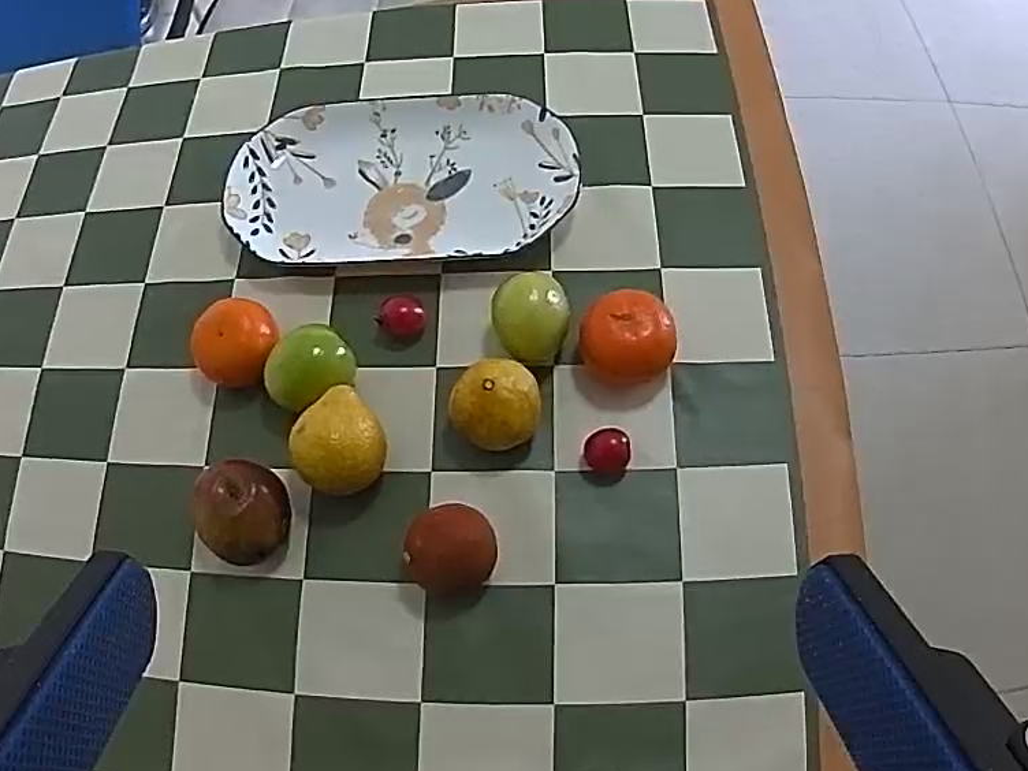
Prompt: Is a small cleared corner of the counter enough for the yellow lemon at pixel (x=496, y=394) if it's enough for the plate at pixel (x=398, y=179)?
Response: yes

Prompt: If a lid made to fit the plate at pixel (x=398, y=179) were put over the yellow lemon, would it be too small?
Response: no

